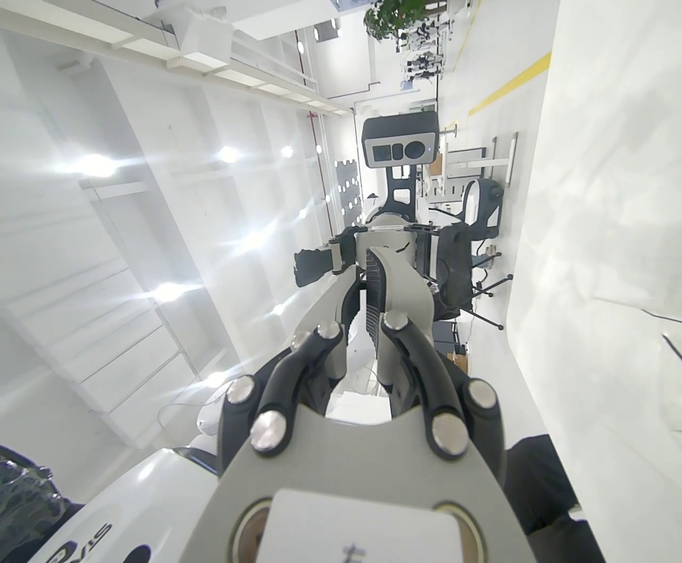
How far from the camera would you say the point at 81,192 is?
9.991ft

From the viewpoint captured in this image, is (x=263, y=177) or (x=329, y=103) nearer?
(x=263, y=177)

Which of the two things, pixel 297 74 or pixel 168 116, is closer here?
pixel 168 116

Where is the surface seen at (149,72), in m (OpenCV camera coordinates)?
(-3.136, -2.819, 3.498)

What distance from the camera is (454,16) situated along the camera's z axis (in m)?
4.369

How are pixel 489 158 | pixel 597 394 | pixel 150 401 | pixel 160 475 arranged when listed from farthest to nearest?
pixel 150 401, pixel 489 158, pixel 160 475, pixel 597 394

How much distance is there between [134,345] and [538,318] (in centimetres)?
481.0

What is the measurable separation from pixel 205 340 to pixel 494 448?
517.9 centimetres

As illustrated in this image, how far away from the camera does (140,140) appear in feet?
11.006

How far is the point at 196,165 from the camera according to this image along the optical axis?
3.980 meters

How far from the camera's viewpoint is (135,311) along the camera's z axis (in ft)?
11.348

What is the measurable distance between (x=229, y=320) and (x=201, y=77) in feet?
13.840

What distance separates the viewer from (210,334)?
425.0 cm

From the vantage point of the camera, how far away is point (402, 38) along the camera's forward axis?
508.4 centimetres

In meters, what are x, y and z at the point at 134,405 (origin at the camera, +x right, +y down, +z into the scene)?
(-3.243, 2.032, 3.378)

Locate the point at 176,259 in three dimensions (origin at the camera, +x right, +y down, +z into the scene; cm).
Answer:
(-294.2, -6.1, 376.1)

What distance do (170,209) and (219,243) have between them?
2.731 feet

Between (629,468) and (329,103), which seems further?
(329,103)

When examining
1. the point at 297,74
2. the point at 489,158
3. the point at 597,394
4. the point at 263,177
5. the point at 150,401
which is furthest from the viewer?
the point at 297,74

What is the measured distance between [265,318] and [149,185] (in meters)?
2.879

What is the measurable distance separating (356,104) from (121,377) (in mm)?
7455

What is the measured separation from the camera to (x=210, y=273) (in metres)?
3.960

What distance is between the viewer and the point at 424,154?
21.3 cm
